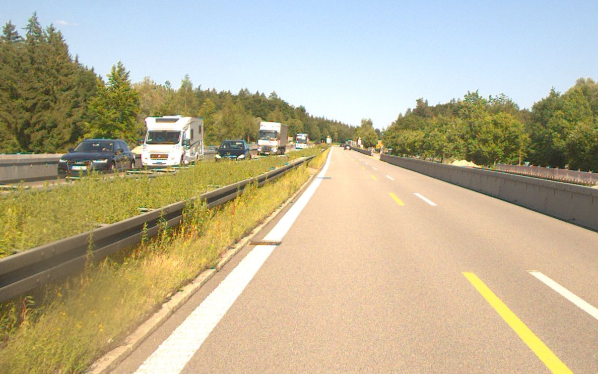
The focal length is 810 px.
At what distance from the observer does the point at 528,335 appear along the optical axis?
669cm

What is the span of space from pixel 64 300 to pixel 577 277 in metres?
5.93

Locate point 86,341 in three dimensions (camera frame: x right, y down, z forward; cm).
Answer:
(-142, 98, 566)

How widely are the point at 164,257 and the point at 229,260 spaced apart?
2.02m

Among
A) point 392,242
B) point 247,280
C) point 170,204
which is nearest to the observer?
point 247,280

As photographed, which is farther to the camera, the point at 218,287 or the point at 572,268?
the point at 572,268

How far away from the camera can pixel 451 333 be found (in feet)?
22.2

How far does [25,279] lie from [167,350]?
1128 mm

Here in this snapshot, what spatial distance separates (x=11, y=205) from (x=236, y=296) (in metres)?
2.47

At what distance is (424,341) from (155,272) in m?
3.40

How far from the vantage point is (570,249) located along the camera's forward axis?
1235 cm

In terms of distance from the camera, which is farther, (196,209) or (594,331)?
(196,209)

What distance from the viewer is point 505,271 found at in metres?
10.2

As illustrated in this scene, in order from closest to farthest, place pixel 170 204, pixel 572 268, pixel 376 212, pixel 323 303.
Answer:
pixel 323 303
pixel 572 268
pixel 170 204
pixel 376 212

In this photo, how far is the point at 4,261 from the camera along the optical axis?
5990 millimetres

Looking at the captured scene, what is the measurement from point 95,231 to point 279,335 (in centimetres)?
178

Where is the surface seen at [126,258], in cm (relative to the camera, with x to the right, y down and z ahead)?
(-183, 72, 889)

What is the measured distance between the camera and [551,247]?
12.5 m

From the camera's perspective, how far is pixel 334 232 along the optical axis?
15.1 m

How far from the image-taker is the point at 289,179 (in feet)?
90.8

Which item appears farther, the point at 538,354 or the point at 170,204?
the point at 170,204

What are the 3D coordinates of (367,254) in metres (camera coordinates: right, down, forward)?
(1.00, 0.94, 11.91)

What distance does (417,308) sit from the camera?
7.85 m
